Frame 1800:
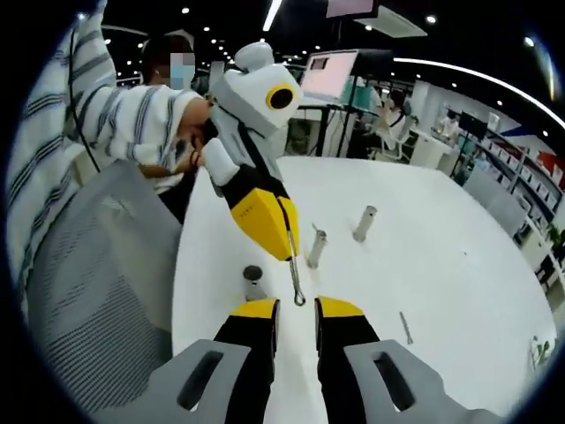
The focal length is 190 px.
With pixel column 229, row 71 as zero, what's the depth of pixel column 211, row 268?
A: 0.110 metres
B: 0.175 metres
A
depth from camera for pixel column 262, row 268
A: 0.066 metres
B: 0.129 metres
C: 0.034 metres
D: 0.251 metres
D
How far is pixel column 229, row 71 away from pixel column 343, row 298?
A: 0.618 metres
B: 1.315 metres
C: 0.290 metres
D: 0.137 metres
C
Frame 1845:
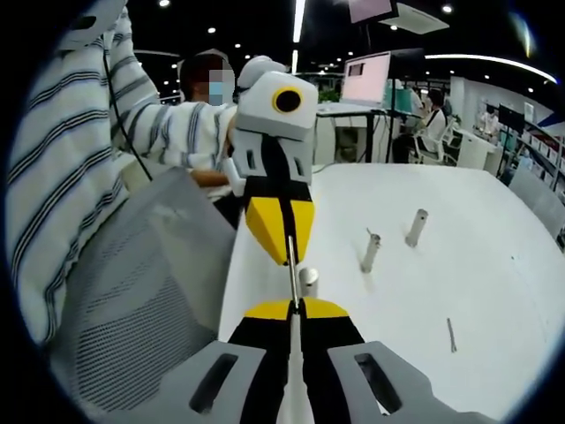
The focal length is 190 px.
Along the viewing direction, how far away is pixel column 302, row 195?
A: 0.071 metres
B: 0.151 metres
B
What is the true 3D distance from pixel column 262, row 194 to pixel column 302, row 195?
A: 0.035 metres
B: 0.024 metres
A
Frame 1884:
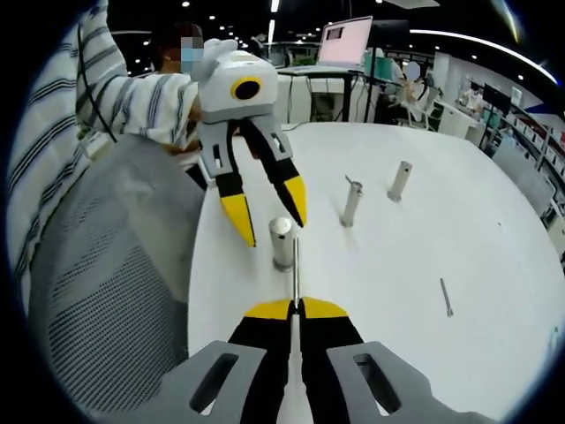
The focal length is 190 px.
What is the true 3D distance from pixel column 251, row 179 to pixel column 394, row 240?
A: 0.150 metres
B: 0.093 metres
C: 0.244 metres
C
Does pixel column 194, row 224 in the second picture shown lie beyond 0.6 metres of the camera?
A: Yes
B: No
B
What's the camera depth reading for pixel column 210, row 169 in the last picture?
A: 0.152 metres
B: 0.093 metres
A
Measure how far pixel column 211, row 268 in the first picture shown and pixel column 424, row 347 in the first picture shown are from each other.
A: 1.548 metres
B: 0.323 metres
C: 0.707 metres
B
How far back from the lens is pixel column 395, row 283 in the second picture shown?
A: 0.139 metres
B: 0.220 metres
B
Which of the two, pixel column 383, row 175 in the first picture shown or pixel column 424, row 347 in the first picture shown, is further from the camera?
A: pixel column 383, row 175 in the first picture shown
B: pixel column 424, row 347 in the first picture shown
A
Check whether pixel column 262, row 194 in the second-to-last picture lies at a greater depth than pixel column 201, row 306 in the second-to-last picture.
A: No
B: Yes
A
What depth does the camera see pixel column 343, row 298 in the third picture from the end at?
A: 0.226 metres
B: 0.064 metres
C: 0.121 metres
A
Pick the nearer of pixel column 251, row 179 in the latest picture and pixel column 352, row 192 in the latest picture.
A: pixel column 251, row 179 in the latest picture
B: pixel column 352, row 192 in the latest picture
B
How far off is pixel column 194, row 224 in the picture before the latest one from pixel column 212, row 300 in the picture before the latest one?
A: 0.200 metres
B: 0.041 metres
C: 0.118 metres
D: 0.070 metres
C
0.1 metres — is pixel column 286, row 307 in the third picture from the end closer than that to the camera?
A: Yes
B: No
B
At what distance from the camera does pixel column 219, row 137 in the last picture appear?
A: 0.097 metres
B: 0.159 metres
B
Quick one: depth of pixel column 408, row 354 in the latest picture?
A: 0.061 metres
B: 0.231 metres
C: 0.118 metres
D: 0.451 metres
C
